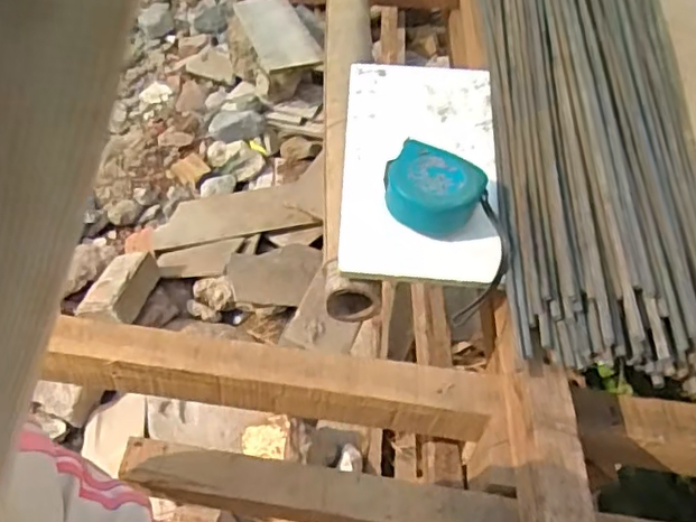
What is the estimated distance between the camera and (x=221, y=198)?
5.837 ft

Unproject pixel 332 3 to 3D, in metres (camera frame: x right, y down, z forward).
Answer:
(-0.020, -0.319, 0.819)

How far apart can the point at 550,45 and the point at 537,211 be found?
234 mm

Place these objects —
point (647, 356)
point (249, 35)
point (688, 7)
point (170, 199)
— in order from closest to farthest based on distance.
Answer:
point (647, 356)
point (688, 7)
point (170, 199)
point (249, 35)

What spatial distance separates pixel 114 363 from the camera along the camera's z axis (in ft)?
1.758

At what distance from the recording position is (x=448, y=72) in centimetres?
71.6

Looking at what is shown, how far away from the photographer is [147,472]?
0.475m

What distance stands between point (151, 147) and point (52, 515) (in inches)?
72.47

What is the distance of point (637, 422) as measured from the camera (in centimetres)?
53.9

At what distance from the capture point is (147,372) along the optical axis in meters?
0.542

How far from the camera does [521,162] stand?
604 millimetres

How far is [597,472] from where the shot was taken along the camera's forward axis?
0.589m

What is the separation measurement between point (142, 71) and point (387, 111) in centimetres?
178.6

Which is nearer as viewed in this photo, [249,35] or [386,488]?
[386,488]

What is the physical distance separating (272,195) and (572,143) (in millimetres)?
1236

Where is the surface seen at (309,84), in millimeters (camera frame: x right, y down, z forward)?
(-129, -590, 2198)

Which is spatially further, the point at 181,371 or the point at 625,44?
the point at 625,44

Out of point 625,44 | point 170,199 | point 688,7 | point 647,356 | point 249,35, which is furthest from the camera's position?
point 249,35

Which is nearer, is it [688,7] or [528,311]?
[528,311]

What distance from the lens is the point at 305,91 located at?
7.192ft

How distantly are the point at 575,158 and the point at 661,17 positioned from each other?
0.312 metres

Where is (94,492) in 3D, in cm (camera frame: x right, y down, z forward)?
(-15.6, 14.2, 39.5)

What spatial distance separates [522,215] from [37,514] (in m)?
0.425
